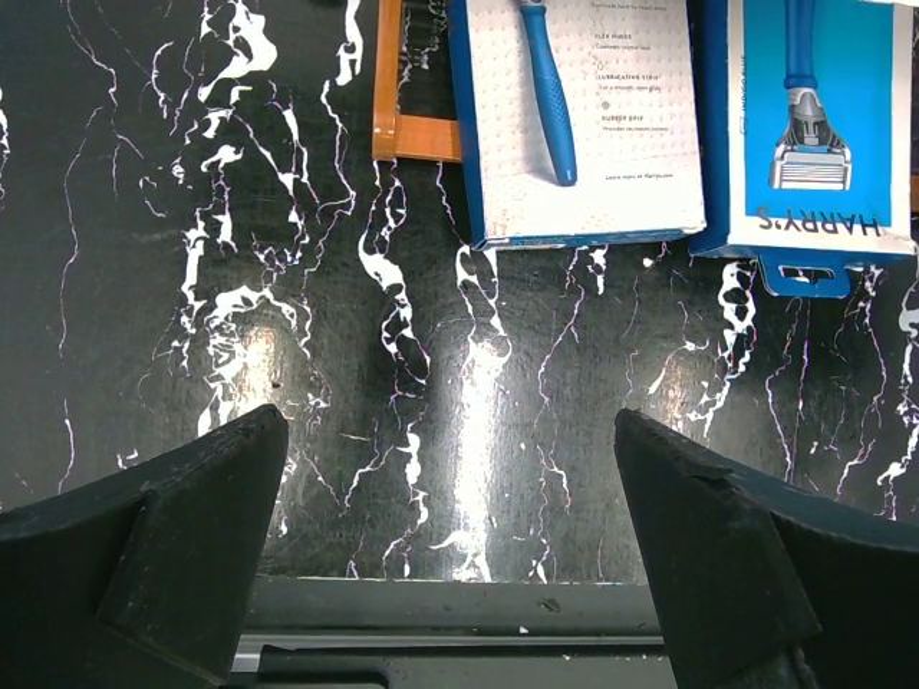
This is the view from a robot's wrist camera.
sideways offset of the box at x=621, y=53 from fingertips	right 78 mm
fingertip approach distance the box at x=621, y=53	201 mm
